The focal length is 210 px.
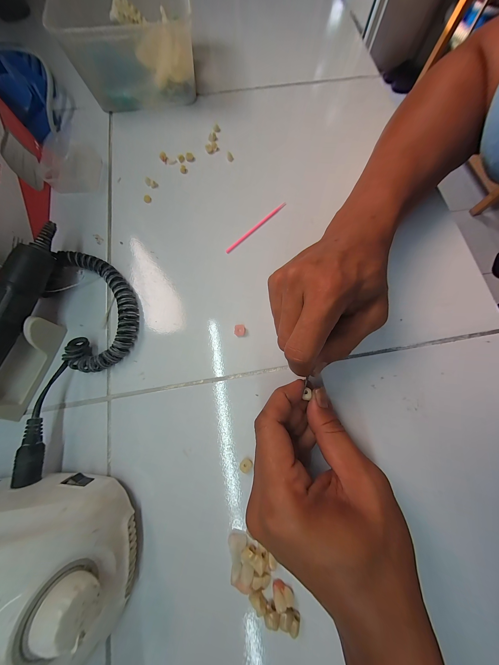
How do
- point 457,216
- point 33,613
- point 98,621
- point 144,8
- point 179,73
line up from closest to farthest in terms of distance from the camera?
point 33,613, point 98,621, point 179,73, point 144,8, point 457,216

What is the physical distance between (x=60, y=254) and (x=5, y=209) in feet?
0.17

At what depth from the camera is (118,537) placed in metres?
0.15

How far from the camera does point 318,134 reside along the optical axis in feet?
1.29

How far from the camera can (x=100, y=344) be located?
0.21 meters

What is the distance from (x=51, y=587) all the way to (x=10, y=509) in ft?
0.17

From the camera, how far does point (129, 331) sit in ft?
0.66

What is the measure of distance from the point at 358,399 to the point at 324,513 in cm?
11.0

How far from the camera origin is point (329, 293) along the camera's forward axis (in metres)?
0.13

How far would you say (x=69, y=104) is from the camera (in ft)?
0.94

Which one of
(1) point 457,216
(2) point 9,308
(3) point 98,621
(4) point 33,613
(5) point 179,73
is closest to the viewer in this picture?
(4) point 33,613

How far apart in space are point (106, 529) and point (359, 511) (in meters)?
0.17

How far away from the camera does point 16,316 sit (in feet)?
0.57

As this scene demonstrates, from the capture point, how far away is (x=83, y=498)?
0.15 metres

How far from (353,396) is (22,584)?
24.7 centimetres

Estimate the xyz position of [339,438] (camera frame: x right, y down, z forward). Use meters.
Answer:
(0.063, 0.074, 0.146)

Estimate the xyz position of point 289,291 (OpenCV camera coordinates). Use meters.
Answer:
(0.029, -0.030, 0.154)

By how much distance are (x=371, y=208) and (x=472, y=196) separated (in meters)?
1.40

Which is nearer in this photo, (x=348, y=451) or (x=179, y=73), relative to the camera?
(x=348, y=451)

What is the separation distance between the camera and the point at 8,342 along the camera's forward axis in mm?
176

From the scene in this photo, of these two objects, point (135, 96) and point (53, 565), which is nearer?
point (53, 565)

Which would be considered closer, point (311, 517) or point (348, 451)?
point (311, 517)

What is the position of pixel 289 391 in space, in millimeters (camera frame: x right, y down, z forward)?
(31, 45, 161)
